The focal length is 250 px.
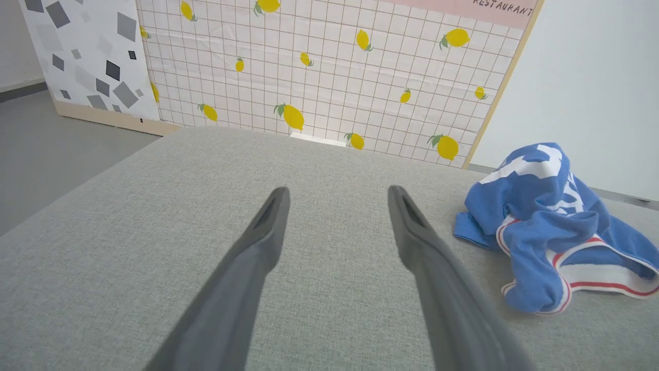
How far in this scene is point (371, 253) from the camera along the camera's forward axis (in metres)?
0.237

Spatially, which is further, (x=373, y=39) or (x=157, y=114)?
(x=157, y=114)

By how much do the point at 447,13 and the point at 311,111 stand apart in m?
0.507

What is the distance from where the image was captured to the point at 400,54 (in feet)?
2.553

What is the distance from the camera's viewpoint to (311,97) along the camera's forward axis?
884mm

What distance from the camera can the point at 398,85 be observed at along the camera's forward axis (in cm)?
82.5

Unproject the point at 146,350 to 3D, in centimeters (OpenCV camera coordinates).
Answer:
(-11.9, 11.4, 15.5)

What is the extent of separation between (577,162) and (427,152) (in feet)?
2.386

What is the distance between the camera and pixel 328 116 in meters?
0.912

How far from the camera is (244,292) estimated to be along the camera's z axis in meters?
0.065

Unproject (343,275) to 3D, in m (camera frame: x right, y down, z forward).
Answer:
(0.012, 0.087, 0.215)

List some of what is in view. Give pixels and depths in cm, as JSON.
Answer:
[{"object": "wood-framed grid panel", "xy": [330, 67], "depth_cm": 82.4}]

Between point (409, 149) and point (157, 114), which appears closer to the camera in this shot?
point (409, 149)

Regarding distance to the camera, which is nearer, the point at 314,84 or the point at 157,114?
the point at 314,84

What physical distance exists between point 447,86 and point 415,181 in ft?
1.933

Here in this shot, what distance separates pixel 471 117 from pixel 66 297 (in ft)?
3.263

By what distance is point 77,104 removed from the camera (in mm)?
1049

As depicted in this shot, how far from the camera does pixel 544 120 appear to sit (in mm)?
982
